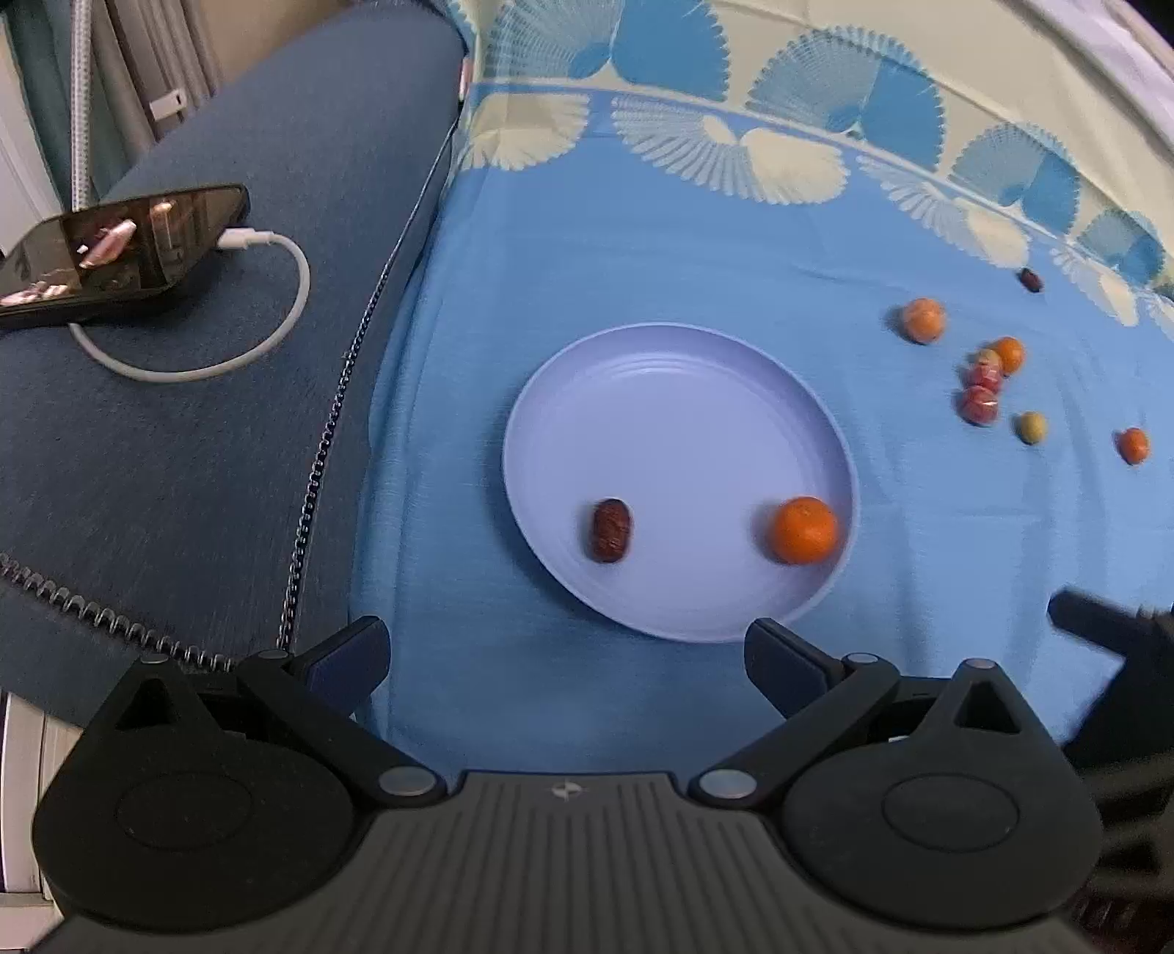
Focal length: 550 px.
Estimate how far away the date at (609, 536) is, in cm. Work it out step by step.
Real size ≈ 3.2 cm
Edge pixels: (606, 562), (615, 499)
Size in pixels = √((615 − 606)² + (562 − 499)²) = 64 px
Depth = focal length × real size ÷ size in pixels = 550 × 3.2 ÷ 64 = 27.5 cm
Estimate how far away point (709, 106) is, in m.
0.491
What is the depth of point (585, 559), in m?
0.276
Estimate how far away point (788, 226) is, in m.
0.438
